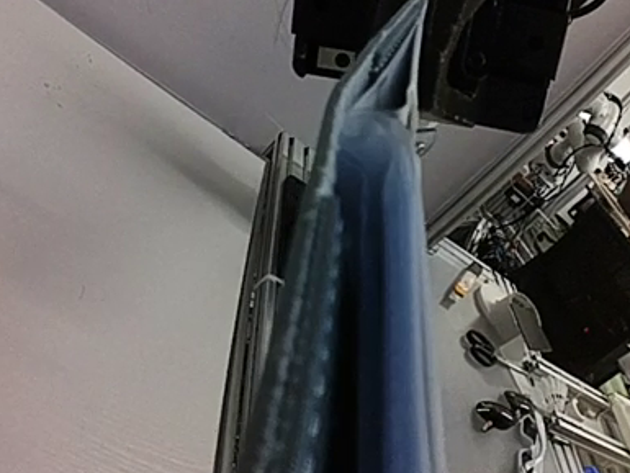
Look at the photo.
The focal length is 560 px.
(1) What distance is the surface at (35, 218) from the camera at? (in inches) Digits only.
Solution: 18.1
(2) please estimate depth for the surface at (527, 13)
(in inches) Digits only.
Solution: 7.3
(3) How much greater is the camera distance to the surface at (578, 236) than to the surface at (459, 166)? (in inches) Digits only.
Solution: 39.1
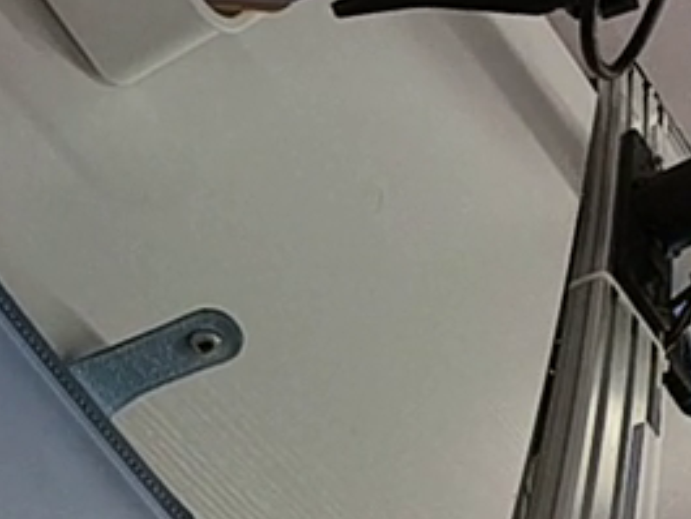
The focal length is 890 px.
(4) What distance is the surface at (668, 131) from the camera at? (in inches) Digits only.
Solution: 32.1
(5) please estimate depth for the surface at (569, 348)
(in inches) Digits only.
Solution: 20.6
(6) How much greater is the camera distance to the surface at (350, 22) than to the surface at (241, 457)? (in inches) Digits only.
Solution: 6.8
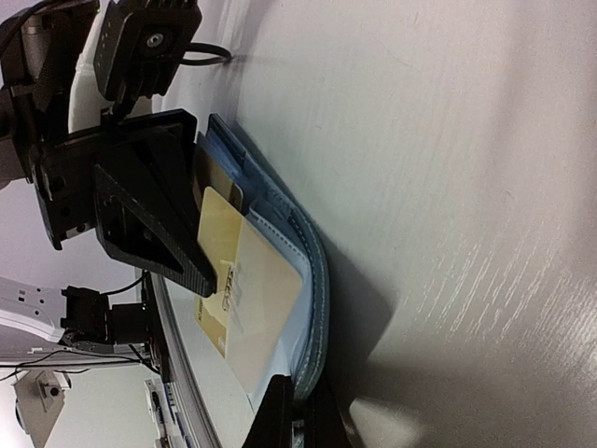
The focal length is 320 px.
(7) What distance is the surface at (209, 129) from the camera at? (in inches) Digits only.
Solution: 6.3
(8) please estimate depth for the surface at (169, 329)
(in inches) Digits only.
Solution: 14.7
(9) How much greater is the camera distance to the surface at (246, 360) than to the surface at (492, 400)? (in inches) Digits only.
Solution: 2.9
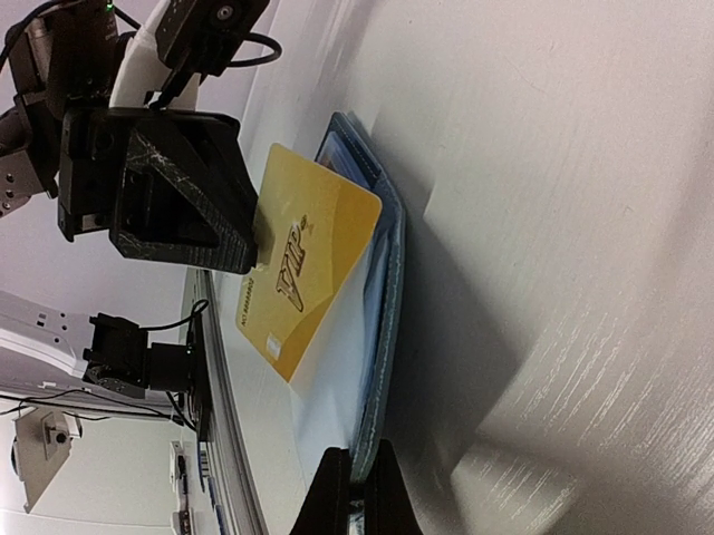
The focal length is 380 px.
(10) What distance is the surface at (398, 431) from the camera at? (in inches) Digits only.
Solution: 4.4
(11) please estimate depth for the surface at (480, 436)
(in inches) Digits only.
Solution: 3.3
